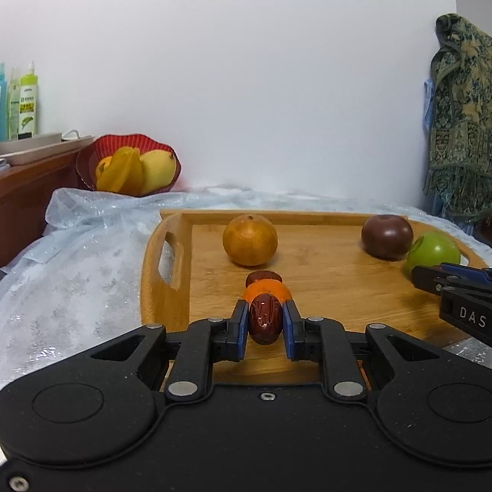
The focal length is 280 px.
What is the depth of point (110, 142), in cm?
52.5
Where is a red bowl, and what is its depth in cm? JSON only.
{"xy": [105, 145], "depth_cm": 51.3}
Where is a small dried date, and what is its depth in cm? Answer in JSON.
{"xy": [265, 315], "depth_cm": 13.7}
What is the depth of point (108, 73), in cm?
52.8
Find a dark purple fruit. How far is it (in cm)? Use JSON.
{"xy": [387, 236], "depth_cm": 30.3}
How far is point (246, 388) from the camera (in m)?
0.062
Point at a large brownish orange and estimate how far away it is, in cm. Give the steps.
Location: (248, 238)
Edge pixels: (222, 243), (277, 237)
Apparent size = sqrt((277 - 222)**2 + (243 - 237)**2) = 55 px
Actual size ~ 5.2 cm
Distance from the camera = focal length * actual size / apparent size = 280 * 5.2 / 55 = 26.5 cm
